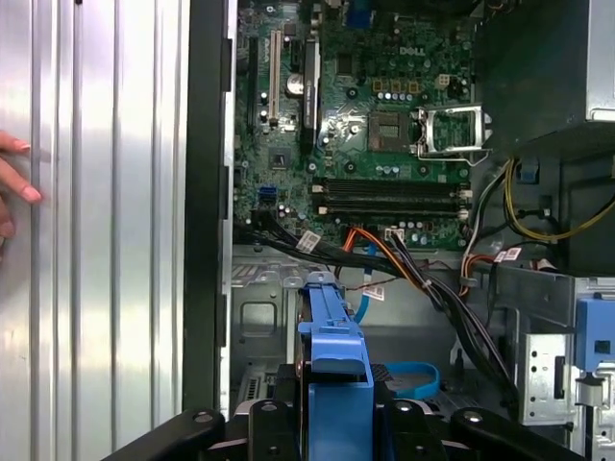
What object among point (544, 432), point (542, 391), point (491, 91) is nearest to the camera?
point (542, 391)

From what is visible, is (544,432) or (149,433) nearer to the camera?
(149,433)

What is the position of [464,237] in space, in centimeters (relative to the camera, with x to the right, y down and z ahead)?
(16.4, 0.2, 39.4)

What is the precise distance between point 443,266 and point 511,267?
0.090 meters

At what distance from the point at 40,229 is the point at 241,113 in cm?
23.6

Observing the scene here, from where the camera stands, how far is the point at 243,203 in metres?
0.377

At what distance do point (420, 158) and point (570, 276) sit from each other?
0.585 ft

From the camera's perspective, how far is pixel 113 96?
389 mm

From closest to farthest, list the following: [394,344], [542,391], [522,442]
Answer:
1. [522,442]
2. [542,391]
3. [394,344]

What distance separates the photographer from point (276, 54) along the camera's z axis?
369mm

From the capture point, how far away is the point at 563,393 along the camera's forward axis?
0.825ft

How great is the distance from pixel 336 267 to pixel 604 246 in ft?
0.829

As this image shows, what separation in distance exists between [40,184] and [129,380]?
22.0 cm

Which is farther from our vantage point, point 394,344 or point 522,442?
point 394,344

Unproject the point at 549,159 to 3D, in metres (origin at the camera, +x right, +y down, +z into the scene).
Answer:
(0.264, -0.083, 0.409)

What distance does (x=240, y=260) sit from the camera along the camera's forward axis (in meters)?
0.382

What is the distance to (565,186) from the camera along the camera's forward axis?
0.406 metres

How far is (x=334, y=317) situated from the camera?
0.541 feet

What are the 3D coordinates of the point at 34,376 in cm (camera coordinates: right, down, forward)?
(-27.8, 14.4, 38.5)

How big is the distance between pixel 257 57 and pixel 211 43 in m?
0.164

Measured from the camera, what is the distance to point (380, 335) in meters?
0.410

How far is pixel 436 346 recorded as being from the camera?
414 mm

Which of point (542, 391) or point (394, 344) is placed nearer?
point (542, 391)
